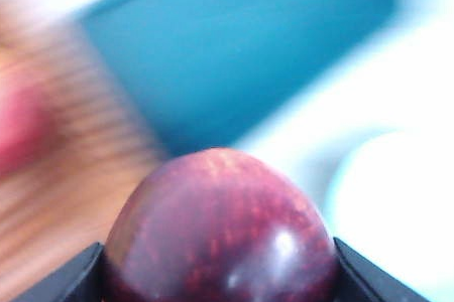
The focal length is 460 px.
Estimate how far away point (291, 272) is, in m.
0.092
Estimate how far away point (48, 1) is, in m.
0.369
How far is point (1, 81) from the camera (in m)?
0.285
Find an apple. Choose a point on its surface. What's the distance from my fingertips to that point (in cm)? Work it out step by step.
Where the fingertips would meet: at (222, 253), depth ≈ 12.3 cm
Apple: at (221, 264), depth ≈ 9.0 cm
Ahead = object depth − fingertip depth = 9.0 − 12.3 = -3.3 cm
Right of the fingertips ≈ 0.0 cm
Down from the fingertips ≈ -0.6 cm
Distance = √(ahead² + right² + down²) = √((-3.3)² + 0.0² + (-0.6)²) = 3.4 cm
